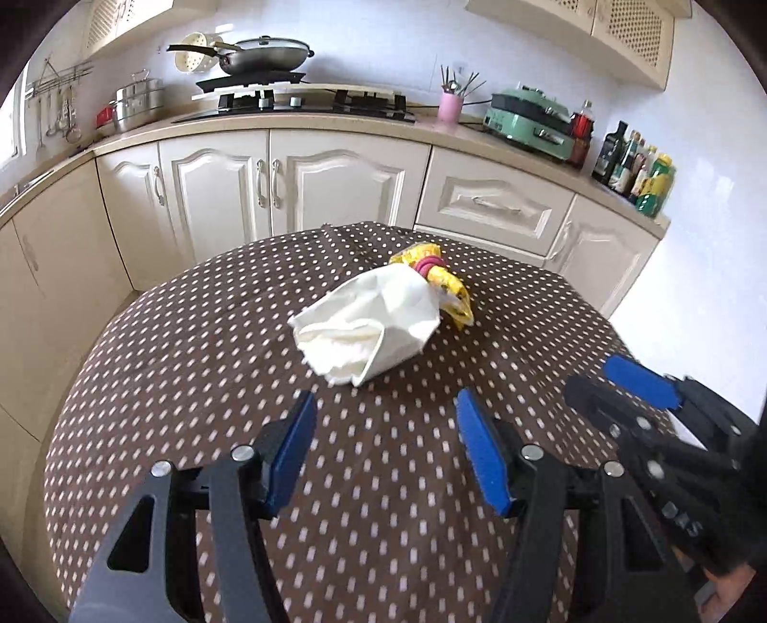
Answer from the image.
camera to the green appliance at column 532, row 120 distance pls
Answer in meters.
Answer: roughly 0.597 m
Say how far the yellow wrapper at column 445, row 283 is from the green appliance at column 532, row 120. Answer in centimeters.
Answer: roughly 73.5 cm
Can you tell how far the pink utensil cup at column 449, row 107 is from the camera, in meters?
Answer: roughly 0.818 m
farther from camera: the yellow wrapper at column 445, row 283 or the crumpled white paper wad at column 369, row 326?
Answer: the yellow wrapper
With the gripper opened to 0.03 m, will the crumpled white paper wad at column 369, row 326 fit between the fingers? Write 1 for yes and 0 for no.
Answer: 0
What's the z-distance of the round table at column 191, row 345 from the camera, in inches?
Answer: roughly 7.3 in
